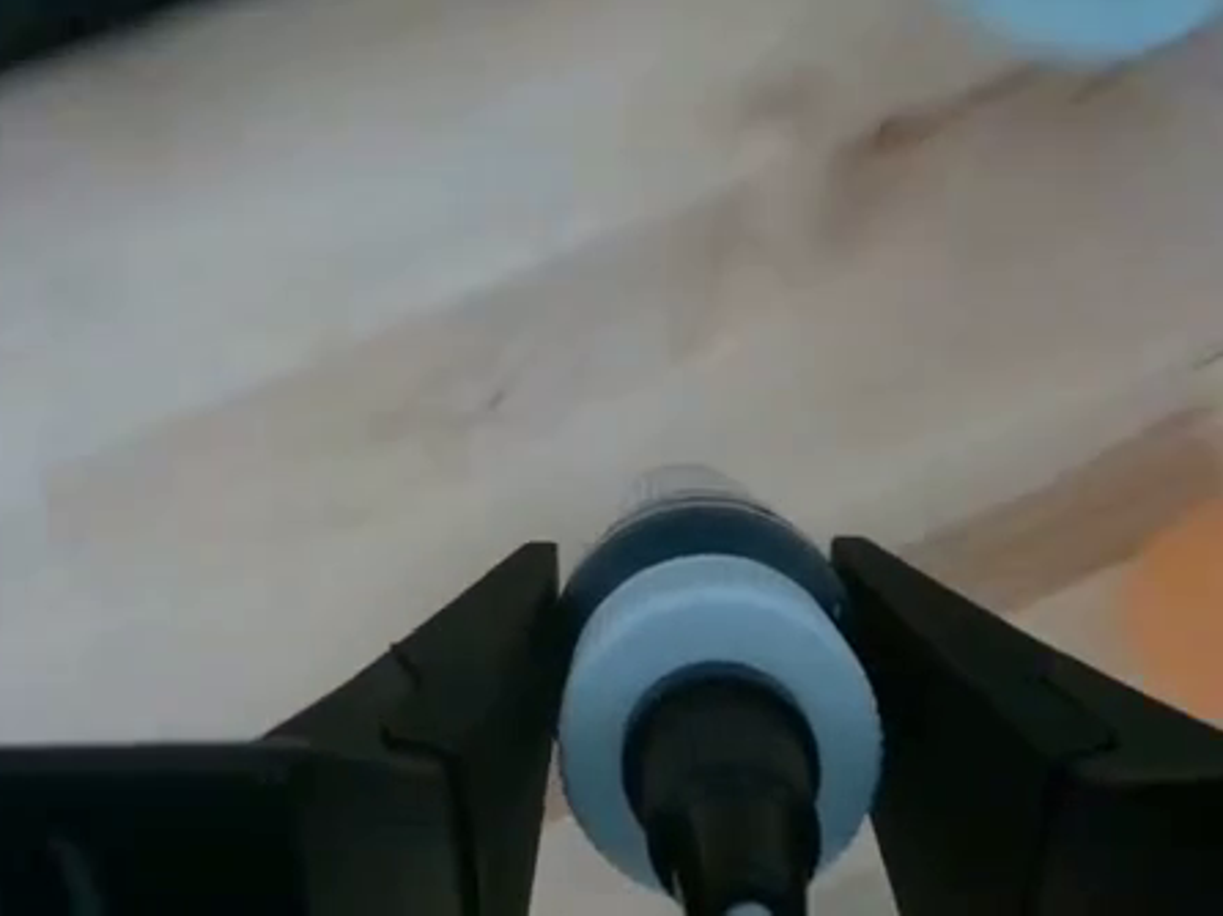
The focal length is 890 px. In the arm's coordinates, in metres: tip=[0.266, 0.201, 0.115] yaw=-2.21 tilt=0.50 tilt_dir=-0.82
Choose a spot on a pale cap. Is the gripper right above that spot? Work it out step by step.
Pale cap: pixel (719, 621)
Going straight down, the gripper lands at: (705, 587)
Error right in the image ≈ -0.005 m
Error up in the image ≈ -0.002 m
Image right, in the arm's axes = (cos(yaw), sin(yaw)) = (cos(-2.21), sin(-2.21)) = (-0.597, -0.803)
Image up, in the arm's axes = (-sin(yaw), cos(yaw)) = (0.803, -0.597)
Move = error right * image right + error up * image up = -0.005 * (-0.597, -0.803) + (-0.002) * (0.803, -0.597) = (0.001, 0.005) m
New position = tip + move = (0.266, 0.201) + (0.001, 0.005) = (0.267, 0.206) m
Distance to move = sqrt(0.001^2 + 0.005^2) = 0.005 m
Lined up (within 0.02 m)? 0.005 < 0.02, so yes
